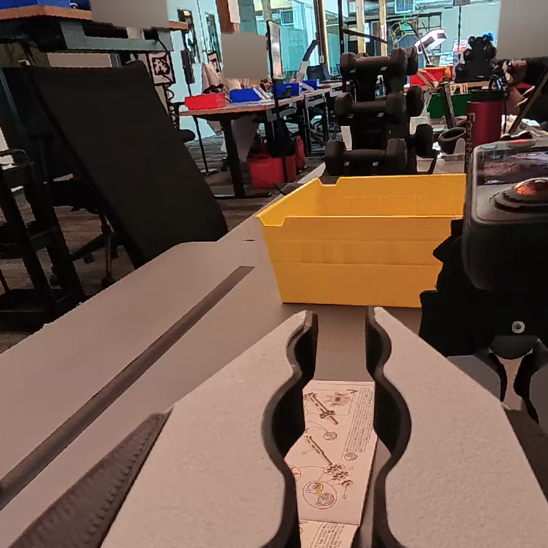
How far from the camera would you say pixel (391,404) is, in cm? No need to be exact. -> Roughly 9 centimeters
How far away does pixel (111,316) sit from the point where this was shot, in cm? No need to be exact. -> Roughly 62 centimeters
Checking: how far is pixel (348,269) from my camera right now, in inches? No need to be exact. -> Roughly 21 inches
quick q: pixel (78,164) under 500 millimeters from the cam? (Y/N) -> N
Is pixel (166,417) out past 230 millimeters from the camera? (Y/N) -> N
